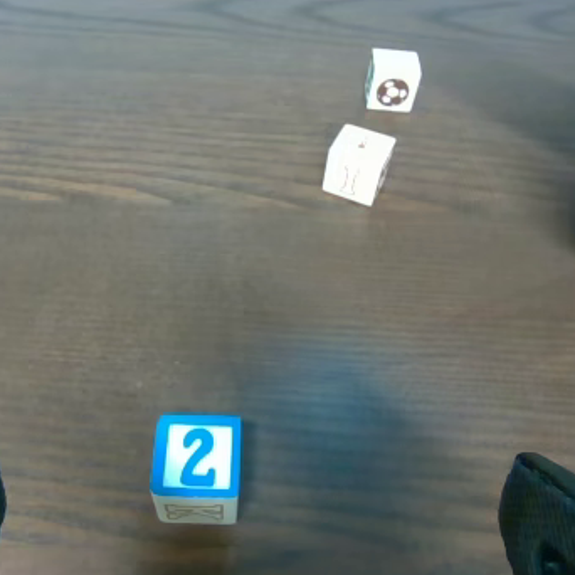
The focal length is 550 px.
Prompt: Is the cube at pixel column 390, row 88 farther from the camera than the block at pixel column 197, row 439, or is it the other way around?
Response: the cube

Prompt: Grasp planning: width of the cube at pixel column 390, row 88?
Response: 1.3 in

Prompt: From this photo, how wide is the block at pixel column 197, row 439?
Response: 1.2 in

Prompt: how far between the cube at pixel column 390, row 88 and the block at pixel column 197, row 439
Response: 10.9 in

